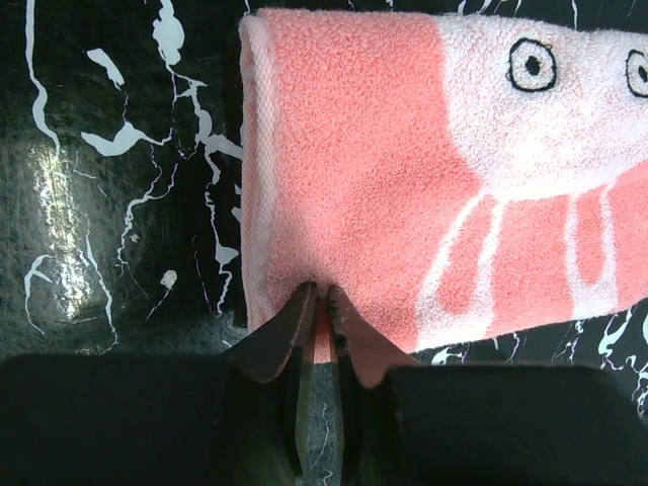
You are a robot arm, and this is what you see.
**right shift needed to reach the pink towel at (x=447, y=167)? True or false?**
True.

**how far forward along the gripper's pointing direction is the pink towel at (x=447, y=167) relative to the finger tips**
31 millimeters.

